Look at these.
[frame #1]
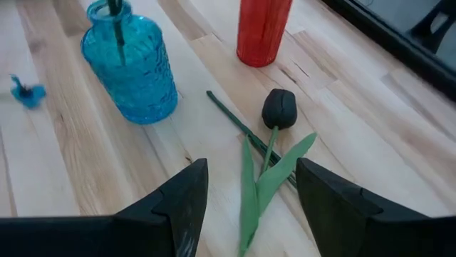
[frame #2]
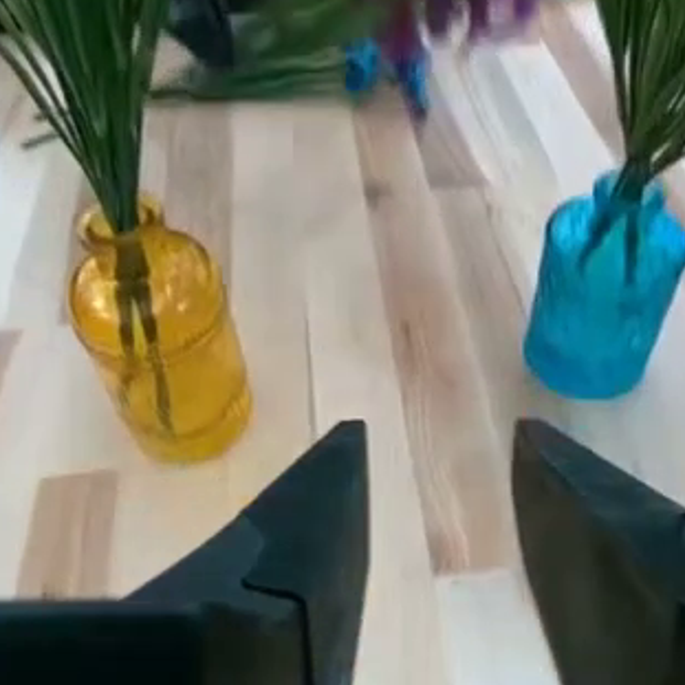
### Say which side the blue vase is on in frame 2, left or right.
right

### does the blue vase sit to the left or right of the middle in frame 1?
left

